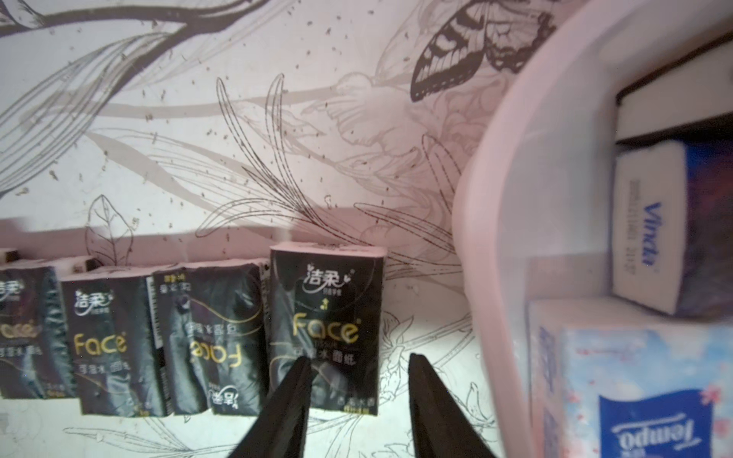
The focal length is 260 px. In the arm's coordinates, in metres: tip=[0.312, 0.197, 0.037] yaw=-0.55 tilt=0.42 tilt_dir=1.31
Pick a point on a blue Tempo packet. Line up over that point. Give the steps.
Blue Tempo packet: pixel (651, 416)
Going straight down, the gripper lands at: (363, 363)
Offset right in the image ≈ 0.094 m
Offset up in the image ≈ -0.006 m
Image right, in the arm's axes = (cos(yaw), sin(yaw)) = (cos(-0.55), sin(-0.55)) = (0.853, -0.523)
Image up, in the arm's axes = (-sin(yaw), cos(yaw)) = (0.523, 0.853)
Move = offset right · image right + offset up · image up = 0.094 · (0.853, -0.523) + (-0.006) · (0.523, 0.853) = (0.077, -0.054) m
New position = tip + move = (0.312, 0.197) + (0.077, -0.054) = (0.389, 0.143) m
Distance to move = √(0.077² + (-0.054)²) = 0.094 m
Lined up before moving (within 0.02 m)? 0.094 ≥ 0.02, so no
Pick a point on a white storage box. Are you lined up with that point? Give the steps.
White storage box: pixel (535, 199)
Going straight down, the gripper lands at: (363, 363)
Offset right in the image ≈ 0.071 m
Offset up in the image ≈ 0.060 m
Image right, in the arm's axes = (cos(yaw), sin(yaw)) = (cos(-0.55), sin(-0.55)) = (0.853, -0.523)
Image up, in the arm's axes = (-sin(yaw), cos(yaw)) = (0.523, 0.853)
Move = offset right · image right + offset up · image up = 0.071 · (0.853, -0.523) + 0.060 · (0.523, 0.853) = (0.092, 0.014) m
New position = tip + move = (0.312, 0.197) + (0.092, 0.014) = (0.404, 0.211) m
Distance to move = √(0.092² + 0.014²) = 0.093 m
Lined up (within 0.02 m)? 0.093 ≥ 0.02, so no
